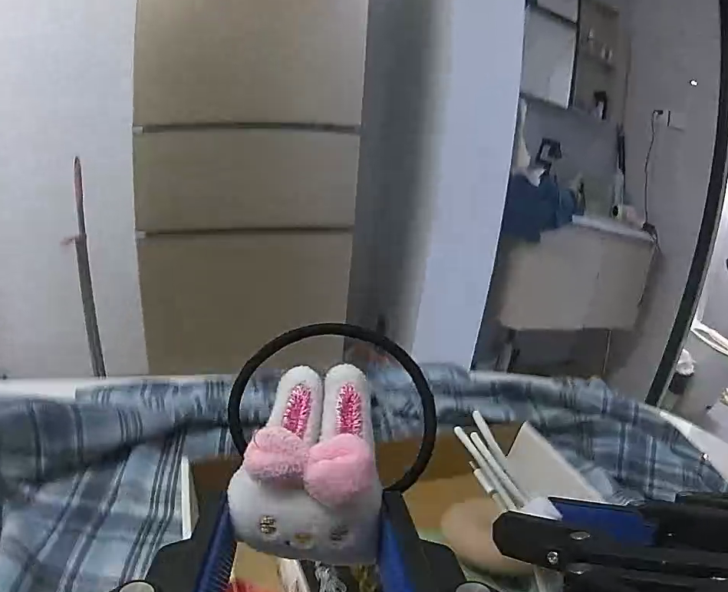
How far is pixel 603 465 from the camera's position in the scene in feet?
1.129

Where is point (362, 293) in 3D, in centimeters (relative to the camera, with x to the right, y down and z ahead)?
(-0.5, -0.8, 169.1)

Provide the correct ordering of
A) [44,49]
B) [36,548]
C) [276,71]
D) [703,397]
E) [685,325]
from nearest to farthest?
[36,548], [276,71], [44,49], [685,325], [703,397]

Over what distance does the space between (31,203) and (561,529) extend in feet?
5.427

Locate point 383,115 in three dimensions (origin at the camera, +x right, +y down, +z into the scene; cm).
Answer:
(8.2, -62.9, 155.8)

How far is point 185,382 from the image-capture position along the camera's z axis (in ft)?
1.269

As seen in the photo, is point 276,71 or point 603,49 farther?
point 603,49

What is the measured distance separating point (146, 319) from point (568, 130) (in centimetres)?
178.1

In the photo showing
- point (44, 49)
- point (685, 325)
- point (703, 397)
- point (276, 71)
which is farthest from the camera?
point (703, 397)

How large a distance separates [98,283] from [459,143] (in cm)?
114.7

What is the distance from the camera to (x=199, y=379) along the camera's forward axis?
403 millimetres

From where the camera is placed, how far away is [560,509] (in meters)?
0.165

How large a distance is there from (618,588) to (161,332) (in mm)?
1145

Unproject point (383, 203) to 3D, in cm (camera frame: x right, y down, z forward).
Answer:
(6.9, -31.9, 159.6)

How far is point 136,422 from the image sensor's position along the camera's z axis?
0.295 metres

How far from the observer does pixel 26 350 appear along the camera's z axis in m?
1.393

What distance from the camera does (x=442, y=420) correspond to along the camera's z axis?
379 mm

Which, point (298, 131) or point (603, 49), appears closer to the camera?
point (298, 131)

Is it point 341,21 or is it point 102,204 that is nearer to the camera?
point 341,21

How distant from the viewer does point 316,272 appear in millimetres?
1173

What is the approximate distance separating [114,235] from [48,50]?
69.5 cm

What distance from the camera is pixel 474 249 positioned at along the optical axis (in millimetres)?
1388

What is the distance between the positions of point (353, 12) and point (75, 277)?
1197 mm
